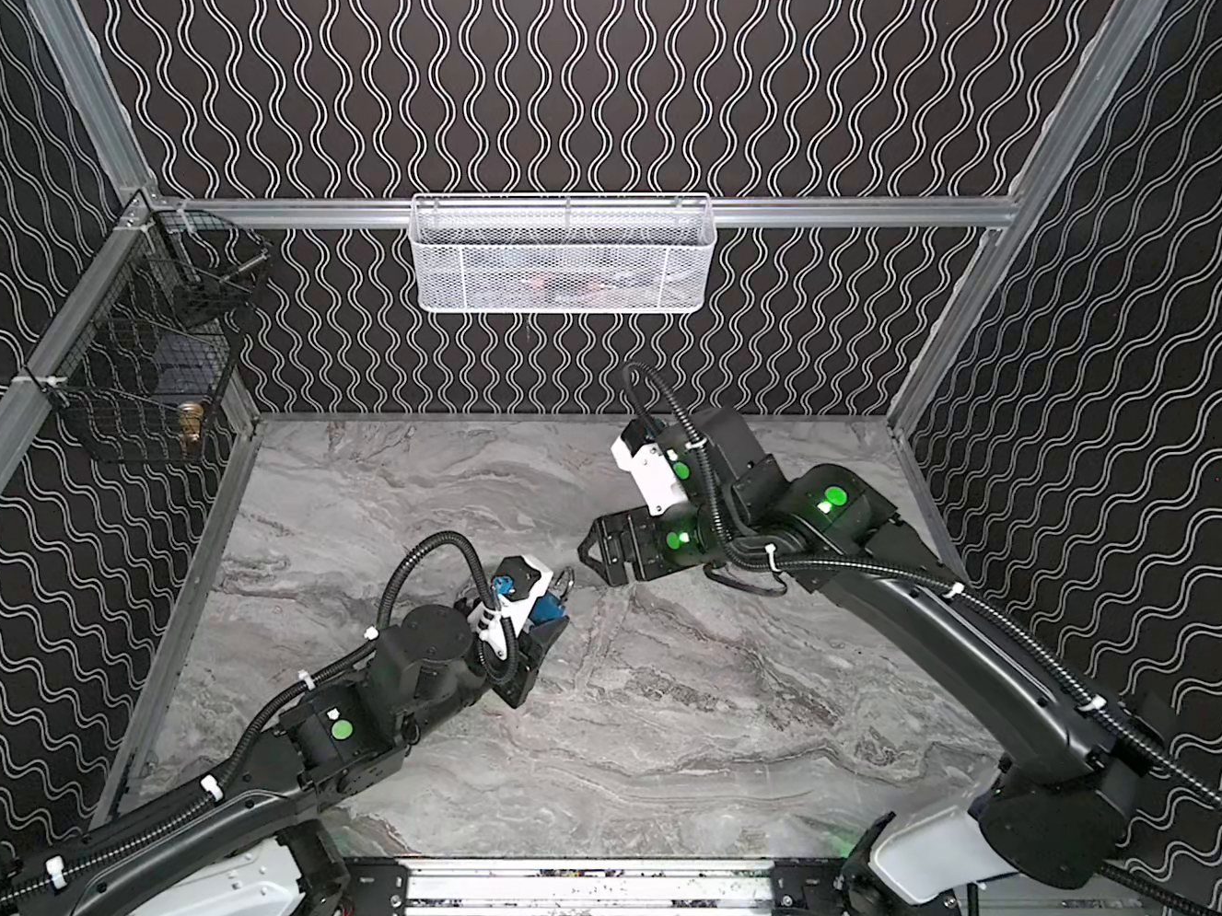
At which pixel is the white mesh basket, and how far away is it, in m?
(661, 268), 0.883 m
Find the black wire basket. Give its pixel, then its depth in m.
(136, 376), 0.942 m
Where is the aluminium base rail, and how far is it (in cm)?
(450, 905), 76.7 cm
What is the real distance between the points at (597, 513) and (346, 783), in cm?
66.0
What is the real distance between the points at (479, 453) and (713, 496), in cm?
69.2
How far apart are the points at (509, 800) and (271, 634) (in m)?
0.40
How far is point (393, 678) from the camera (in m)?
0.52
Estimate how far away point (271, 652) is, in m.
0.95
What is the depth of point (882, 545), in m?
0.47
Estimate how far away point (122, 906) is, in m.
0.44
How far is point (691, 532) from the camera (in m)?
0.59
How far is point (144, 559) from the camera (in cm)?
95.8
